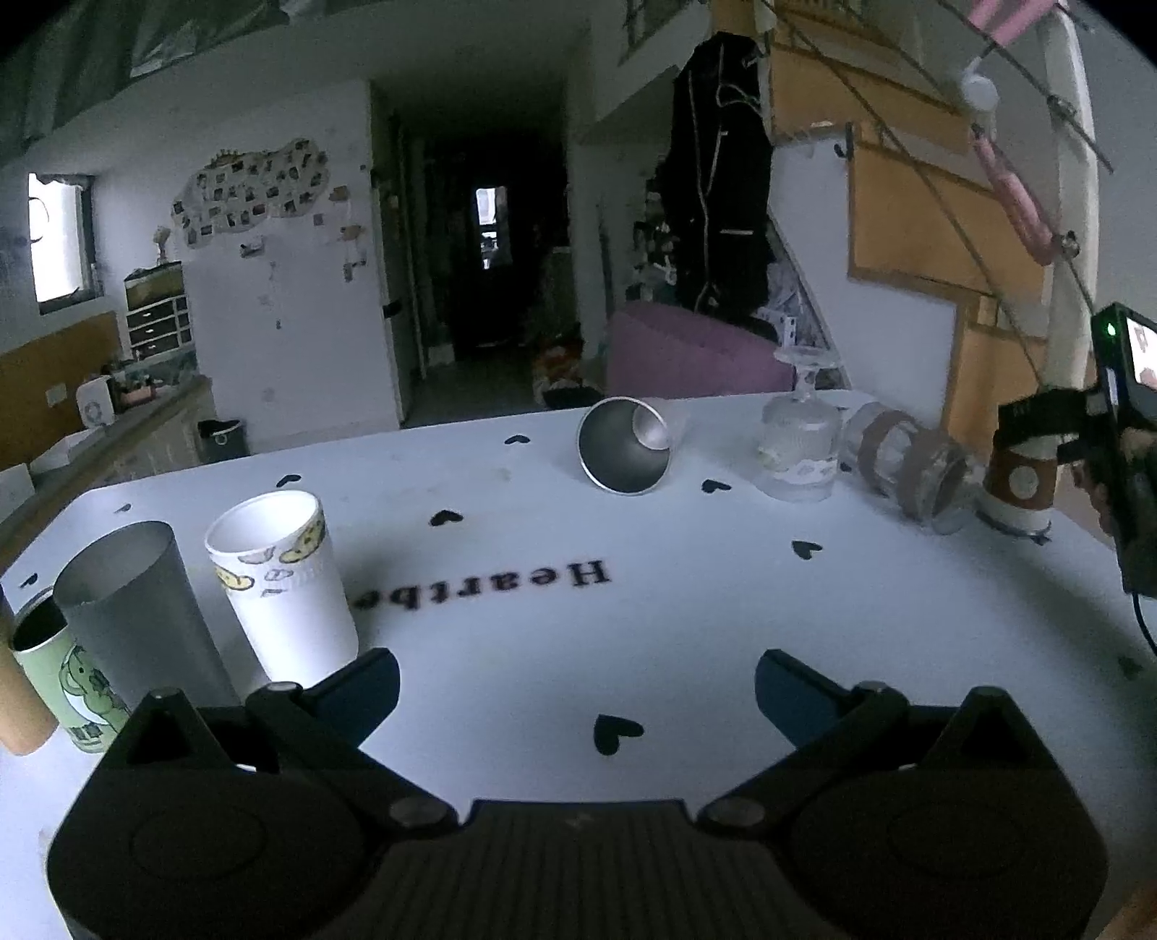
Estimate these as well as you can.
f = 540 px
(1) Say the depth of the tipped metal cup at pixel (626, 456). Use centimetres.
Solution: About 47.2 centimetres.
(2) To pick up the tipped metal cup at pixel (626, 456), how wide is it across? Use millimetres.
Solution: About 85 millimetres.
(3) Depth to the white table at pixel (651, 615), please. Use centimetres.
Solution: About 32.0 centimetres.
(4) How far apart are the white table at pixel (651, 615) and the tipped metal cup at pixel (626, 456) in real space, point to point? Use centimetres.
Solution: About 19.1 centimetres.
